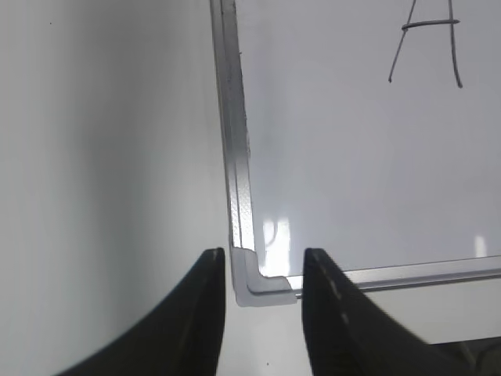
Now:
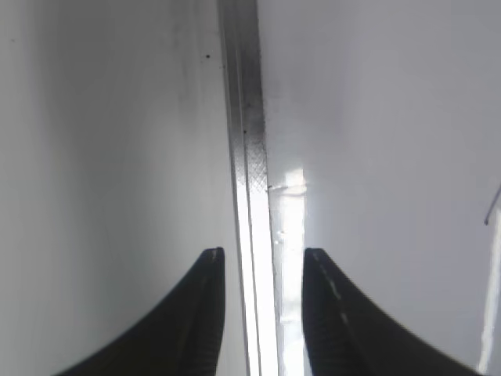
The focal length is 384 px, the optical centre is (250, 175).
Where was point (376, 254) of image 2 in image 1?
[318, 105]
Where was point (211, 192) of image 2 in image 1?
[202, 59]
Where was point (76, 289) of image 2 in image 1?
[105, 130]
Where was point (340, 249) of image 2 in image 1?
[293, 101]
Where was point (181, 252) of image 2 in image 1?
[181, 104]
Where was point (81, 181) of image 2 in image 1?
[113, 49]
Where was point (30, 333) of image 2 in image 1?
[68, 165]
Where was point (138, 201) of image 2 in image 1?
[152, 65]
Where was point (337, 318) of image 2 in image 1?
on the gripper
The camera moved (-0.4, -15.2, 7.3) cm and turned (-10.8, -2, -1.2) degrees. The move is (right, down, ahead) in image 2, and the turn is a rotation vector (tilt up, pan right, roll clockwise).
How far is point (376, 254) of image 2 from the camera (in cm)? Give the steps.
In image 1: (318, 105)
Lens distortion: small
Corrected for the turn = (318, 105) rotated by (10.8, 2, 1.2) degrees = (338, 27)
Disparity in y = 27 - 254 = -227 px
Pixels from centre = 27 - 175 = -148 px
Depth = (focal length · move down - pixels from centre · move ahead) / disparity = (384 · (-15.2) - (-148) · 7.3) / (-227) = (-5836.8 - (-1080.4)) / (-227) = -4756.4 / (-227) = 21.0 cm
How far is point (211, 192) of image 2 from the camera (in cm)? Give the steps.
In image 1: (202, 59)
Lens distortion: small
Corrected for the turn = (202, 59) rotated by (10.8, 2, 1.2) degrees = (216, -26)
Disparity in y = -26 - 192 = -218 px
Pixels from centre = -26 - 175 = -201 px
Depth = (focal length · move down - pixels from centre · move ahead) / disparity = (384 · (-15.2) - (-201) · 7.3) / (-218) = (-5836.8 - (-1467.3)) / (-218) = -4369.5 / (-218) = 20.0 cm
